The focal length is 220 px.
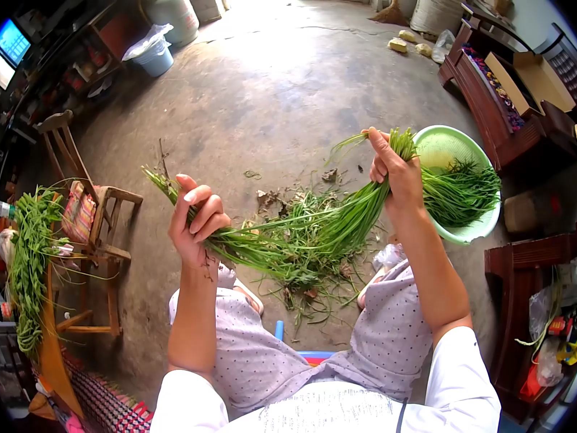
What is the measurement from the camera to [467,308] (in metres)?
0.254

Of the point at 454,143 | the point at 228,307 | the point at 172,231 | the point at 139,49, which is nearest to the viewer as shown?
the point at 172,231

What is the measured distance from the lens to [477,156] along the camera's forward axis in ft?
1.525

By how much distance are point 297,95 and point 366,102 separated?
1.140ft

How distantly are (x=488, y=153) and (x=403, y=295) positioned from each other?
3.068 ft

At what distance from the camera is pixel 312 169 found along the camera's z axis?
2.947 feet

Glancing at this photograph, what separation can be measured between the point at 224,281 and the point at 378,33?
1.748 m

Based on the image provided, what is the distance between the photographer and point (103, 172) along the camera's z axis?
1.031m

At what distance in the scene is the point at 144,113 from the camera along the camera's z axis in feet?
3.565

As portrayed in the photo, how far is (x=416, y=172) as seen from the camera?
0.819 feet

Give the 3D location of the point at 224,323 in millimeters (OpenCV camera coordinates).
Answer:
(-122, 202, 374)

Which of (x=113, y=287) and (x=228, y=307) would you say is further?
(x=113, y=287)

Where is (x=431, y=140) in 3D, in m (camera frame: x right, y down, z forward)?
(0.418, -0.222, 0.522)

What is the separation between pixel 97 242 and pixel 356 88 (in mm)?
1409

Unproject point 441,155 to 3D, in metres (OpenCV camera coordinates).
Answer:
(0.466, -0.187, 0.540)

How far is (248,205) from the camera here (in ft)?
2.939

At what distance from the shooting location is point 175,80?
3.709ft

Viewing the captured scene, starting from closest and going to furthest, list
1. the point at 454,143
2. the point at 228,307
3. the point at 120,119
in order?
the point at 228,307
the point at 454,143
the point at 120,119

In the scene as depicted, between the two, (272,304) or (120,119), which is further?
(120,119)

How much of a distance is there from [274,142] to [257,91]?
1.130 feet

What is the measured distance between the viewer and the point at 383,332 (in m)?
0.385

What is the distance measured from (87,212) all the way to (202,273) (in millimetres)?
873
